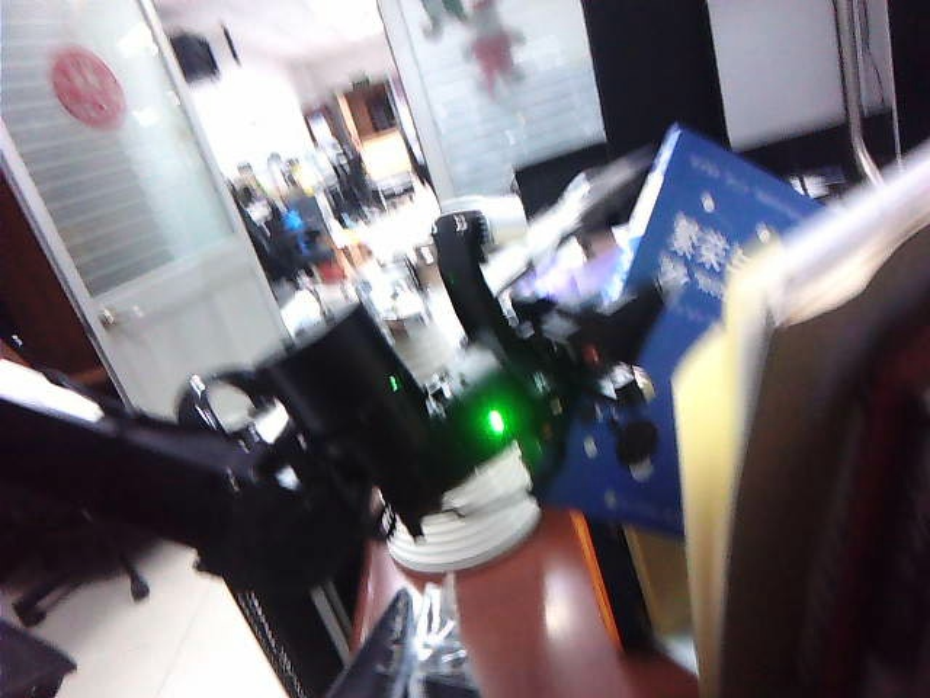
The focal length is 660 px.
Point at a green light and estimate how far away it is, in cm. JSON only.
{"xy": [496, 420], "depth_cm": 33.2}
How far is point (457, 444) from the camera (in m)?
0.329
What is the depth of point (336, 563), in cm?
33.5
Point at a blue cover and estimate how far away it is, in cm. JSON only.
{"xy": [718, 207], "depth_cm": 40.5}
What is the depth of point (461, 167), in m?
2.883
